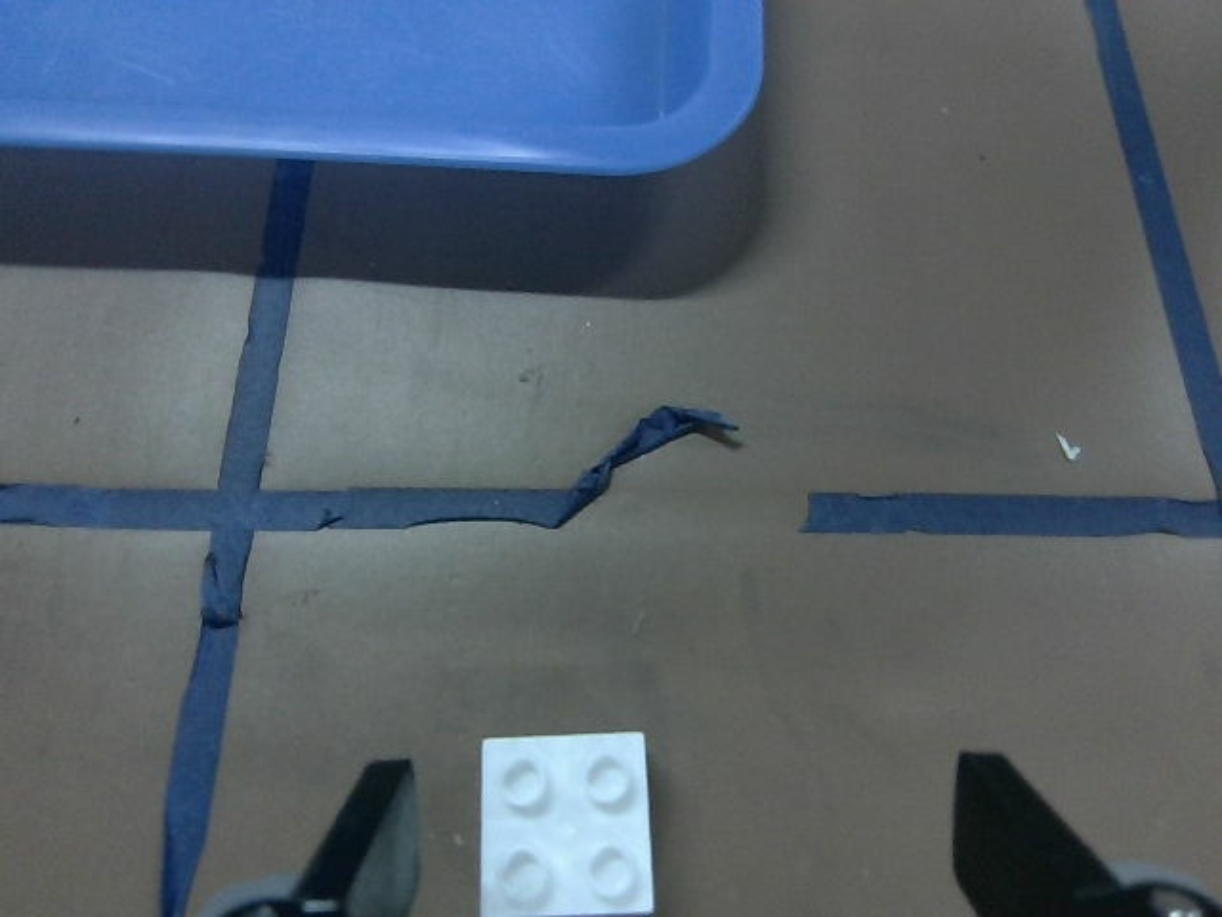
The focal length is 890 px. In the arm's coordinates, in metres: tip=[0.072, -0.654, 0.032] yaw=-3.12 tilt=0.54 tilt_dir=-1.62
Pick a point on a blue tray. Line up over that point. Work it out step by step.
Blue tray: at (608, 86)
Going straight down, the gripper lands at: (666, 791)
Offset right in the picture ≈ -0.009 m
Offset up in the picture ≈ 0.192 m
Picture right, in the arm's axes = (cos(yaw), sin(yaw)) = (cos(-3.12), sin(-3.12)) = (-1.000, -0.022)
Picture up, in the arm's axes = (-sin(yaw), cos(yaw)) = (0.022, -1.000)
Move = offset right × picture right + offset up × picture up = -0.009 × (-1.000, -0.022) + 0.192 × (0.022, -1.000) = (0.013, -0.192) m
Target = tip + move = (0.072, -0.654) + (0.013, -0.192) = (0.085, -0.846) m
Length of the move = √(0.013² + (-0.192)²) = 0.192 m
Lined up before the move (within 0.02 m)? 0.192 ≥ 0.02, so no
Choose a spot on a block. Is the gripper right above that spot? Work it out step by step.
Block: at (566, 851)
Going straight down, the gripper lands at: (666, 791)
Offset right in the picture ≈ -0.020 m
Offset up in the picture ≈ -0.011 m
Picture right, in the arm's axes = (cos(yaw), sin(yaw)) = (cos(-3.12), sin(-3.12)) = (-1.000, -0.022)
Picture up, in the arm's axes = (-sin(yaw), cos(yaw)) = (0.022, -1.000)
Move = offset right × picture right + offset up × picture up = -0.020 × (-1.000, -0.022) + (-0.011) × (0.022, -1.000) = (0.020, 0.011) m
Target = tip + move = (0.072, -0.654) + (0.020, 0.011) = (0.092, -0.643) m
Length of the move = √(0.020² + 0.011²) = 0.023 m
Lined up (within 0.02 m)? 0.023 ≥ 0.02, so no
